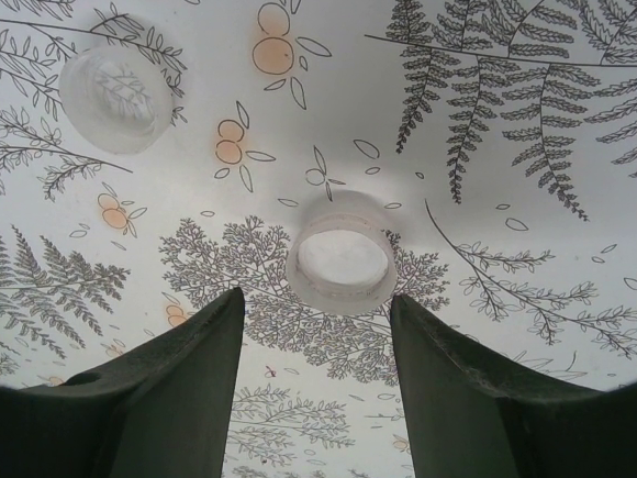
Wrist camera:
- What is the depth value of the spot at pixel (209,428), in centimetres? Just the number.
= 10.3
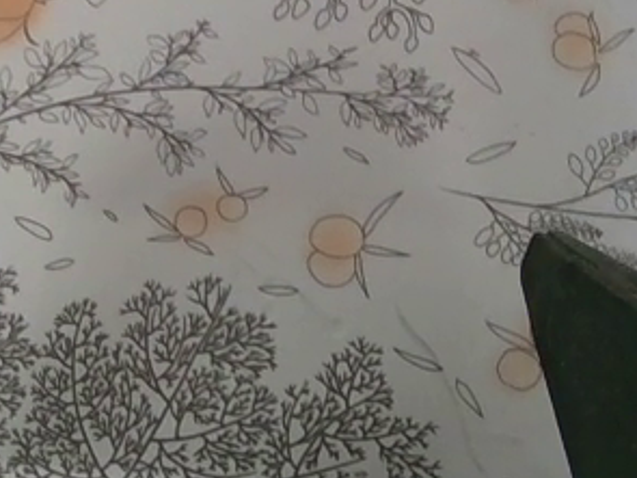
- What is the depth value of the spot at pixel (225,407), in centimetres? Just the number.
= 17.1
